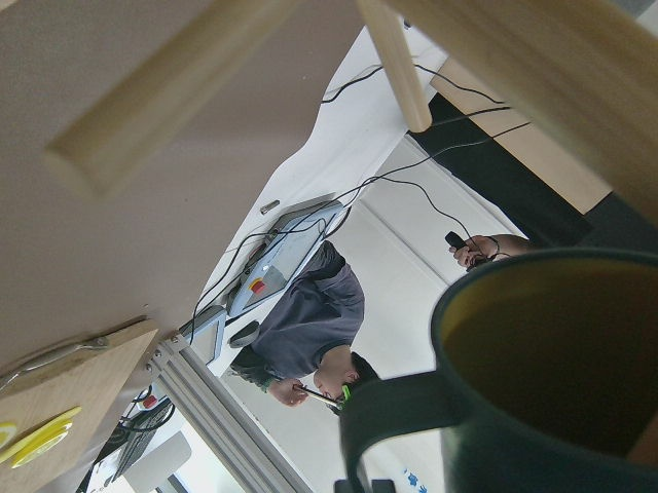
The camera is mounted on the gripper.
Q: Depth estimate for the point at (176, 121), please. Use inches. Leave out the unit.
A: 3
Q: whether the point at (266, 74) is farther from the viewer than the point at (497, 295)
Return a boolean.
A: true
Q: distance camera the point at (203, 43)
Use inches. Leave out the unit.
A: 3
